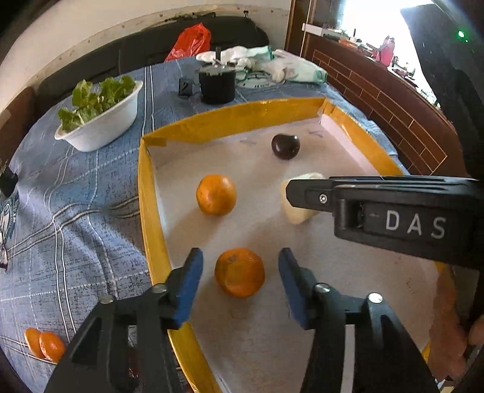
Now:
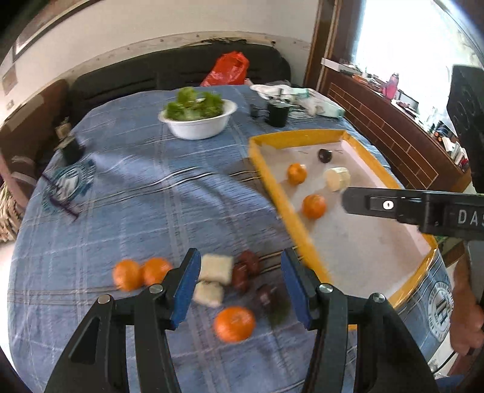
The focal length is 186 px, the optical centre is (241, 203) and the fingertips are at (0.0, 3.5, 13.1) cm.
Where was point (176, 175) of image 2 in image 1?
[58, 216]
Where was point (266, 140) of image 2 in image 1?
[174, 133]
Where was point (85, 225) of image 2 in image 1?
[12, 275]
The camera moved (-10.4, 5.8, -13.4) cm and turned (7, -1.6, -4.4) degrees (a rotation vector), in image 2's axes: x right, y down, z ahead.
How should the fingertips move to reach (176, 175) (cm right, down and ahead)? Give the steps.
Match in image 1: (58, 216)
Lens distortion: too large to triangulate
Depth by eye: about 26.6 cm
Right of the camera: about -9.7 cm
Down from the camera: about -4.2 cm
From the fingertips = (right, down, depth) - fingertips = (-9.7, -4.2, 26.6) - (0.0, 3.5, 13.1) = (-9.7, -7.7, 13.5) cm
Between the fingers? no
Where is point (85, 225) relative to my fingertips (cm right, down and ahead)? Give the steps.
Match in image 1: (12, 275)
Lens distortion: too large to triangulate
Depth by eye: about 21.5 cm
Right of the camera: about -24.6 cm
Down from the camera: about 3.4 cm
From the fingertips = (right, down, depth) - fingertips = (-24.6, 3.4, 21.5) - (0.0, 3.5, 13.1) = (-24.6, -0.1, 8.4) cm
Between the fingers? no
